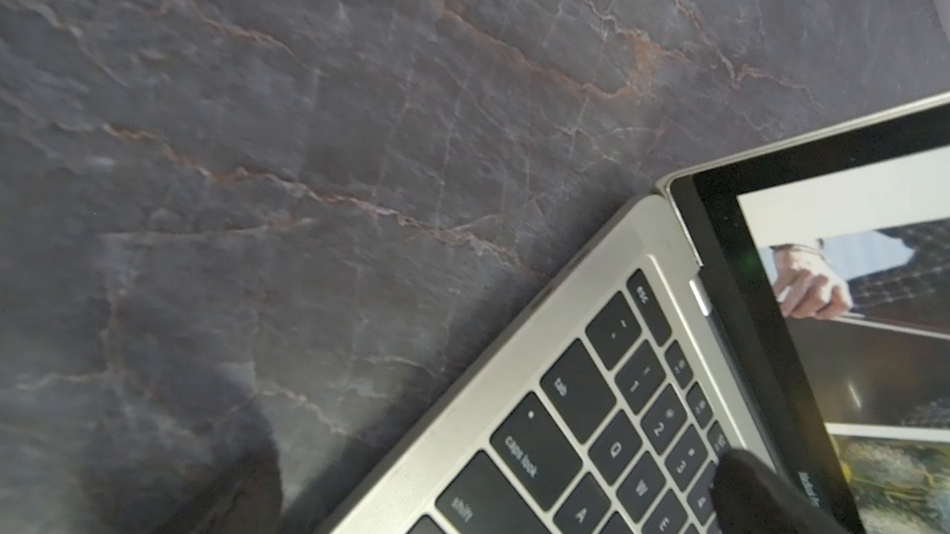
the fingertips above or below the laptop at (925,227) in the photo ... below
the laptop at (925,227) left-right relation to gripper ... right
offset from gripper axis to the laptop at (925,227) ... 10.9 cm to the right, 3.7 cm up
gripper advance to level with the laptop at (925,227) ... 3.7 cm
